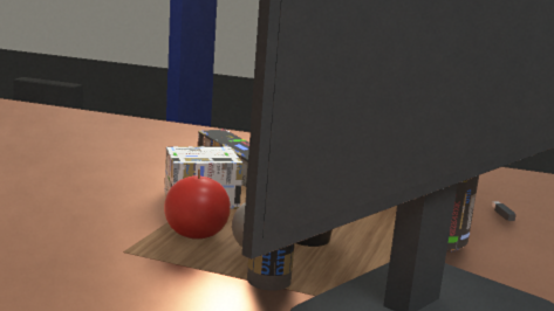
(1) How far away does pixel (551, 41) sit from the point where this was shot, in cm? Format: JSON
Solution: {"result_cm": 72.5}
(2) Which is nearer to the camera, would you say: pixel (390, 290) or pixel (346, 218)? Format: JSON
Solution: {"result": "pixel (346, 218)"}
(3) Give the 3D distance separating the monitor at (415, 103) and pixel (216, 174). [cm] Format: JSON
Solution: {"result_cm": 38.8}
(4) Compare the depth of the monitor at (415, 103) and pixel (202, 161). Which is farther? Format: JSON
Solution: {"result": "pixel (202, 161)"}
(5) Tell me the distance between the camera and pixel (216, 174). [cm] Format: JSON
Solution: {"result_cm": 90.2}
(6) Judge whether pixel (272, 138) lies more than 80cm away from the camera. Format: JSON
Solution: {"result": false}
